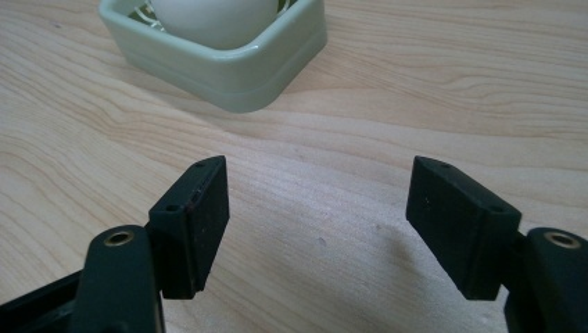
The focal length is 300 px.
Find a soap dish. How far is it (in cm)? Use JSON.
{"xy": [239, 78], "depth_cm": 14.2}
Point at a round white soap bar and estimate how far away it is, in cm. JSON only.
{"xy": [219, 24], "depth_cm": 14.4}
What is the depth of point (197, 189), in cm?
7.8
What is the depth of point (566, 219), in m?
0.111
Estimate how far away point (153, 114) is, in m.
0.167
